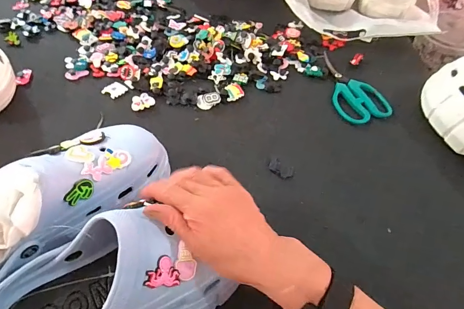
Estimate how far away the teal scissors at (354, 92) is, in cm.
54.9
